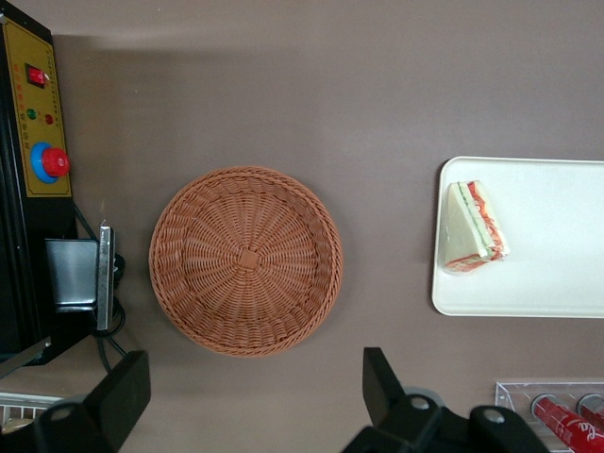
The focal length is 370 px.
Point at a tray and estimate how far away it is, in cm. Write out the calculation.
Location: (548, 202)
Endpoints: (517, 315), (520, 159)
Size in pixels = sqrt((520 - 517)^2 + (315 - 159)^2) = 156 px
Actual size: about 26.7 cm
Distance = focal length * actual size / size in pixels = 370 * 26.7 / 156 = 63.3 cm
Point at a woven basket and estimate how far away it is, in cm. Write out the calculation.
Location: (246, 252)
Endpoints: (149, 261), (342, 261)
Size in pixels = 342 - 149 = 193 px
Actual size: about 29.0 cm
Distance = focal length * actual size / size in pixels = 370 * 29.0 / 193 = 55.6 cm
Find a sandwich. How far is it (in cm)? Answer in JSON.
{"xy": [475, 243], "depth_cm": 51.9}
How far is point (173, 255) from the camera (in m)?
0.58
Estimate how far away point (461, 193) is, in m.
0.58
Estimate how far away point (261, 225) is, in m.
0.58
